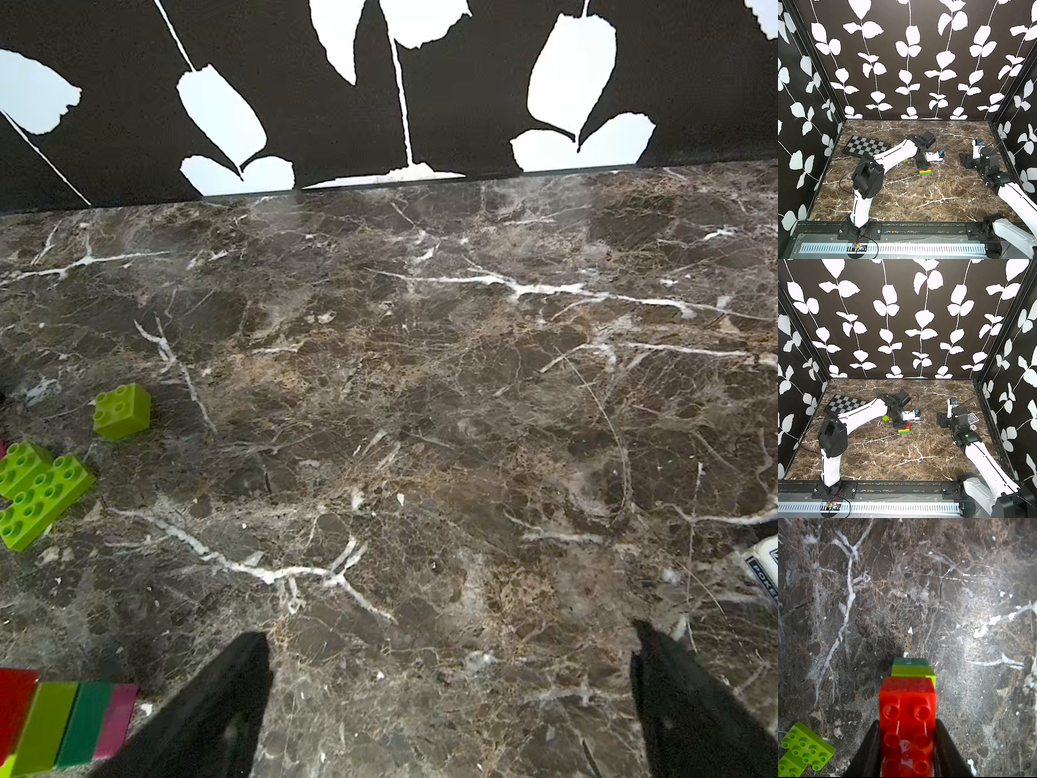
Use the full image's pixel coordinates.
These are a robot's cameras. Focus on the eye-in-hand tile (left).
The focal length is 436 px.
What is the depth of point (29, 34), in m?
0.422
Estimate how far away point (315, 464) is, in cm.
31.7
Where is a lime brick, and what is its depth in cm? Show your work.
Position in the image: (122, 409)
Edges: (112, 390), (131, 435)
Span in pixels = √((131 − 112)² + (435 − 390)²) = 49 px
Physical span ≈ 3.8 cm
Distance from the camera = focal length × physical span / span in pixels = 436 × 3.8 / 49 = 33.8 cm
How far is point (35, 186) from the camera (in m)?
0.556
